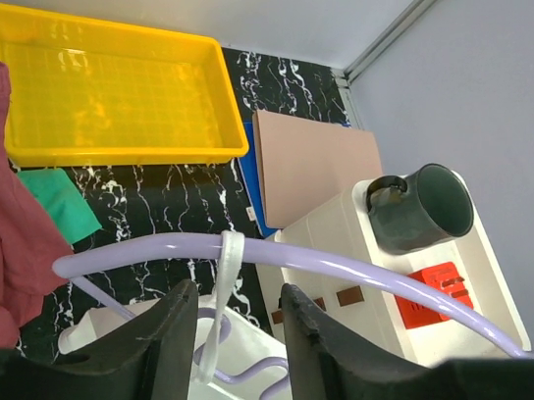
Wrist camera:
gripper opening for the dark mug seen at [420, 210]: 11.7 cm
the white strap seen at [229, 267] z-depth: 14.8 cm
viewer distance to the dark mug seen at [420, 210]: 40.8 cm
